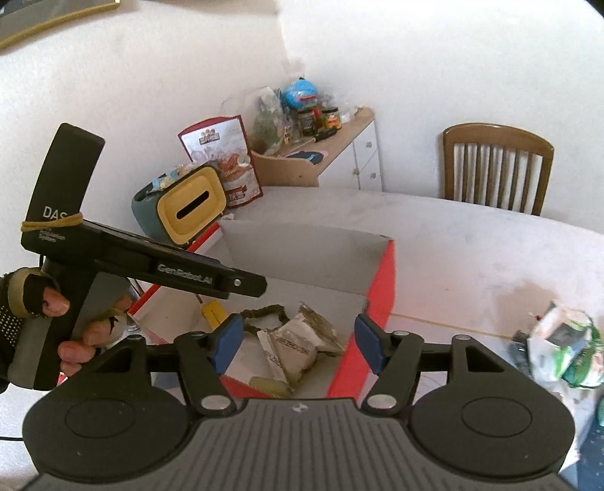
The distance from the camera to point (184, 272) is 151 millimetres.
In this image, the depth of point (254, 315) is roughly 395 millimetres.
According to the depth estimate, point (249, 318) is 397 millimetres from the camera.
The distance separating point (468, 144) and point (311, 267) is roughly 865 millimetres.
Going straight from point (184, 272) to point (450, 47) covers 1136 millimetres.
